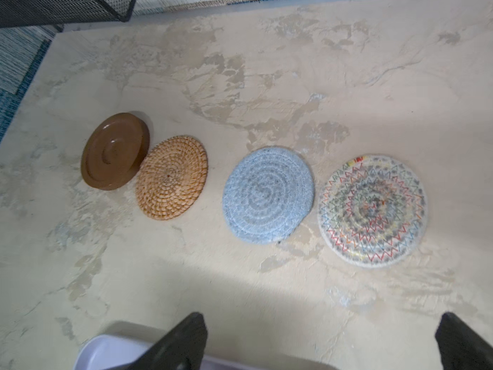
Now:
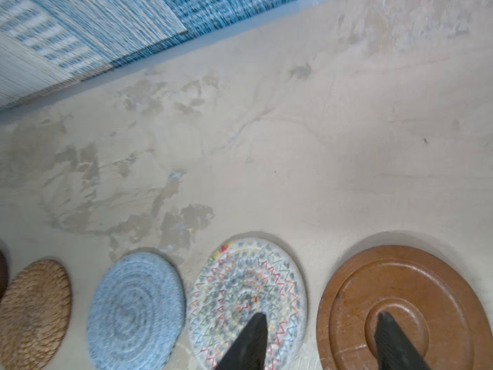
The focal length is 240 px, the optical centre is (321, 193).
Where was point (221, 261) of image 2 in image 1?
[354, 168]
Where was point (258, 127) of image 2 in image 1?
[402, 74]
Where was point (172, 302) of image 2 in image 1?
[305, 190]
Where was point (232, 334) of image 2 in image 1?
[357, 224]
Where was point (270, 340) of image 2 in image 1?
[392, 234]
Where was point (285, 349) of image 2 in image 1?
[404, 243]
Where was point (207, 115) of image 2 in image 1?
[354, 54]
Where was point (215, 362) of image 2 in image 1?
[339, 241]
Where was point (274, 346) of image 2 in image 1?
[394, 239]
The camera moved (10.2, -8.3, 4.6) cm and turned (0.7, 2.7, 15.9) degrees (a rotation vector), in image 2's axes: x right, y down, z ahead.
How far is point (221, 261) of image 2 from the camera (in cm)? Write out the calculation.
Same point in image 1: (354, 168)
Lens distortion: small
Without the rotation = (354, 168) rotated by (-0.7, -2.7, -15.9) degrees = (335, 165)
Shift in x = 335 - 221 = 114 px
Pixels from centre = 335 - 321 = 14 px
Depth = (focal length · move right - pixels from centre · move ahead) / shift = (240 · 10.2 - 14 · 4.6) / 114 = (2448 - 64.4) / 114 = 2383.6 / 114 = 20.9 cm
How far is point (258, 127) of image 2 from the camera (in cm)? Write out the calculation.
Same point in image 1: (402, 74)
Lens distortion: small, but non-square pixels can throw off triangulation
Depth by eye ≈ 23.0 cm
